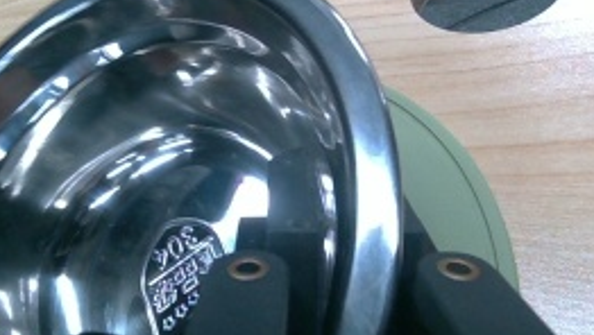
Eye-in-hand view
Question: Depth check: is point (255, 10) in front of point (39, 107) from the camera's point of view?
Answer: yes

Question: From the camera, how far is point (350, 14)? (Unit: cm)
Answer: 18.3 cm

Question: does the pale green dish at (452, 191) exceed 8 cm in distance from the camera
Answer: yes

Question: distance camera point (234, 157)
(Unit: cm)
Answer: 14.4 cm

Question: Estimate the camera's range to point (51, 48). (Unit: cm)
Answer: 14.5 cm

